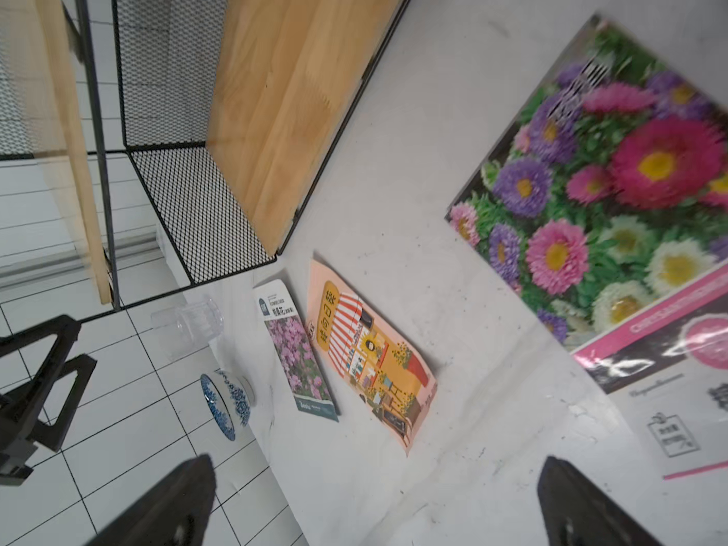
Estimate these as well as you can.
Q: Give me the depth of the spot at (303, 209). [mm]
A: I'd say 339 mm.
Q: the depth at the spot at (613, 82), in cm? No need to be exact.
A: It's 15 cm away.
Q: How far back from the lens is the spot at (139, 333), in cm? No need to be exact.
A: It's 74 cm away.
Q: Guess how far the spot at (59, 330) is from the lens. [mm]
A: 302 mm, roughly.
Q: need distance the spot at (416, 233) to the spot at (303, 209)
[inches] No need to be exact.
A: About 5 in, straight-line.
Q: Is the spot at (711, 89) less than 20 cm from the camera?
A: yes
